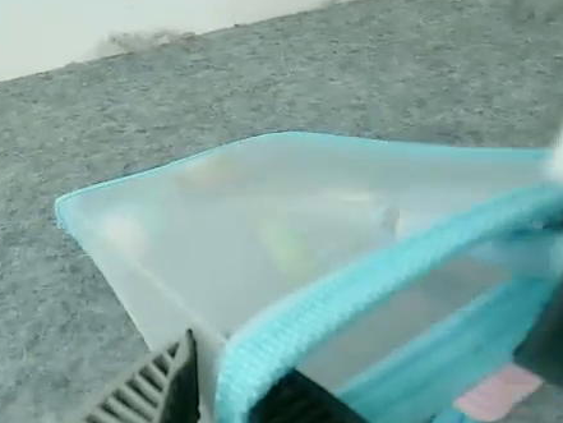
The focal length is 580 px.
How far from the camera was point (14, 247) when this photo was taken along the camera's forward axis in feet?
0.929

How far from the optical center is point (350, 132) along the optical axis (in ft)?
1.094

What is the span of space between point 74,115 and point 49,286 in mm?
147

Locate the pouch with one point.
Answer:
[280,225]

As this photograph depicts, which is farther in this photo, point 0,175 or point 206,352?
point 0,175

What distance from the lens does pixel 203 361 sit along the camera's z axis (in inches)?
5.02

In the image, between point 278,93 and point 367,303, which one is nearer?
point 367,303

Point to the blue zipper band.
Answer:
[369, 294]

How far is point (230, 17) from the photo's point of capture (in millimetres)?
436

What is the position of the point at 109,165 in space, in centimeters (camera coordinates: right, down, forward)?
(-9.8, -2.6, 32.7)

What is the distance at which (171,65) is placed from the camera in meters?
0.407

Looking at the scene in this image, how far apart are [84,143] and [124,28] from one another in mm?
113

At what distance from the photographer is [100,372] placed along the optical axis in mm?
224

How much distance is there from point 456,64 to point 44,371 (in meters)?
0.300

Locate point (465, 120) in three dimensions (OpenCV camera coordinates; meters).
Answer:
(0.103, -0.051, 0.332)

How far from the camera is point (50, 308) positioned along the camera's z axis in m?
0.251

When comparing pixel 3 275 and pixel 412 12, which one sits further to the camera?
pixel 412 12

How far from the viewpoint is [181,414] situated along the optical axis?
10.7 cm

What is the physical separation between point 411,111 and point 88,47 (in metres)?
0.232
